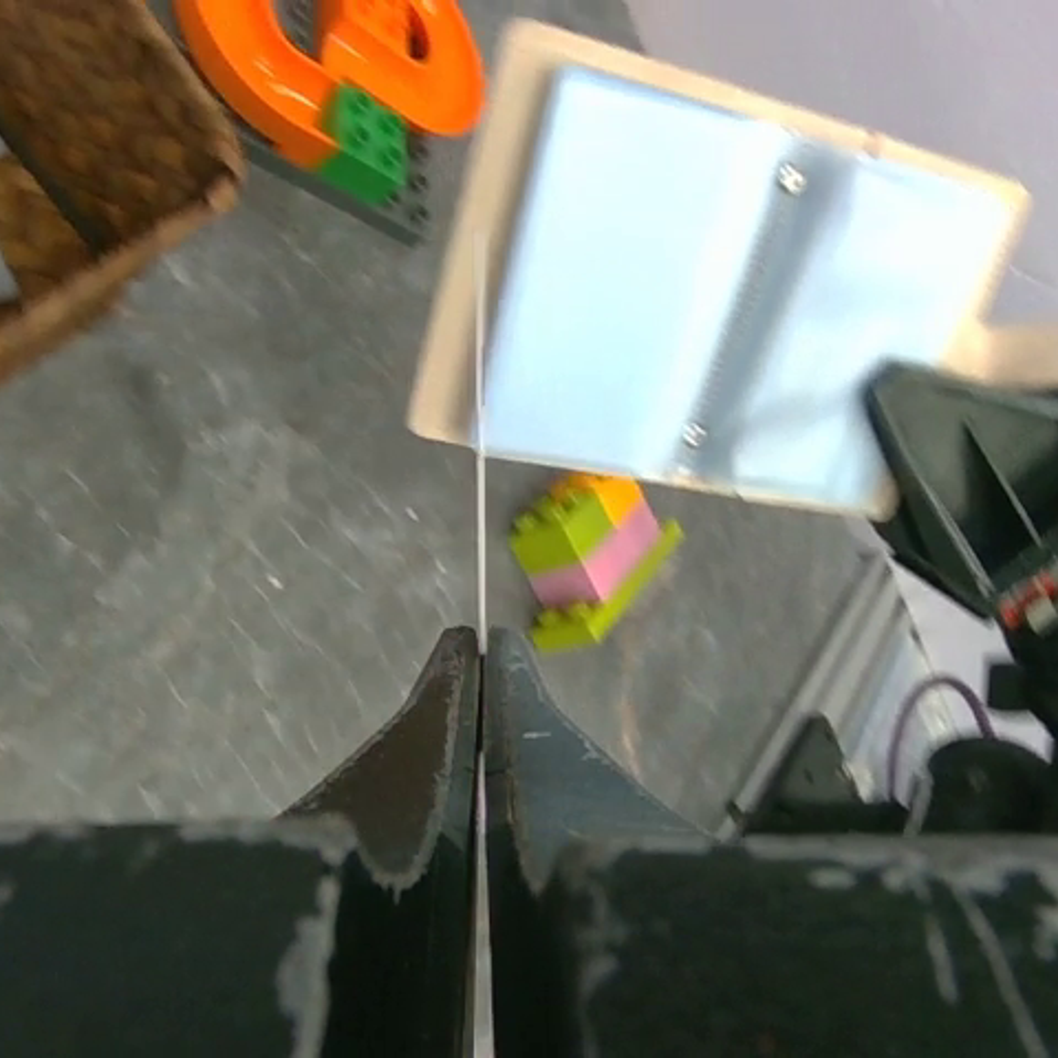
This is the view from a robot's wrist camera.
Pulling the small coloured brick block @ <366, 170> toward the side edge of the photo it's closest to: left or right?
left
Drag the basket @ <120, 170> horizontally toward the nearest side edge of the frame. Which of its sides is at the back, left or right?
right
